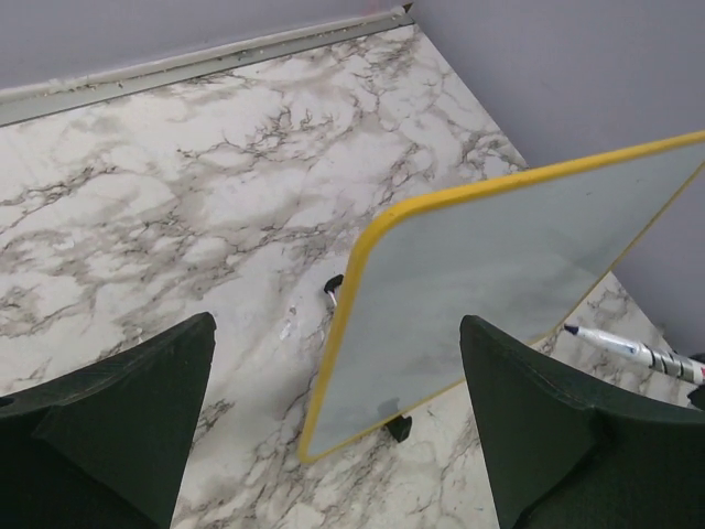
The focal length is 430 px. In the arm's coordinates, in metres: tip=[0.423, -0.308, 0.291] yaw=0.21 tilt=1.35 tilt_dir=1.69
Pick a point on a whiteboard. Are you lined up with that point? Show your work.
Whiteboard: pixel (510, 250)
Where the gripper would land if lowered vertically: (229, 420)
Error right in the image ≈ 0.129 m
Error up in the image ≈ 0.079 m
Image right, in the arm's axes = (cos(yaw), sin(yaw)) = (cos(0.21), sin(0.21)) = (0.978, 0.208)
Image up, in the arm's axes = (-sin(yaw), cos(yaw)) = (-0.208, 0.978)
Move = error right * image right + error up * image up = 0.129 * (0.978, 0.208) + 0.079 * (-0.208, 0.978) = (0.110, 0.104) m
Goal = tip + move = (0.423, -0.308) + (0.110, 0.104) = (0.533, -0.204) m
Length of the move = sqrt(0.110^2 + 0.104^2) = 0.151 m
Lined up (within 0.02 m)? 0.151 >= 0.02, so no
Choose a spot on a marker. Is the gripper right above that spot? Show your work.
Marker: pixel (672, 364)
Where the gripper would land if lowered vertically: (229, 420)
Error right in the image ≈ 0.152 m
Error up in the image ≈ -0.004 m
Image right, in the arm's axes = (cos(yaw), sin(yaw)) = (cos(0.21), sin(0.21)) = (0.978, 0.208)
Image up, in the arm's axes = (-sin(yaw), cos(yaw)) = (-0.208, 0.978)
Move = error right * image right + error up * image up = 0.152 * (0.978, 0.208) + (-0.004) * (-0.208, 0.978) = (0.149, 0.028) m
Goal = tip + move = (0.423, -0.308) + (0.149, 0.028) = (0.572, -0.280) m
Length of the move = sqrt(0.149^2 + 0.028^2) = 0.152 m
Lined up (within 0.02 m)? 0.152 >= 0.02, so no
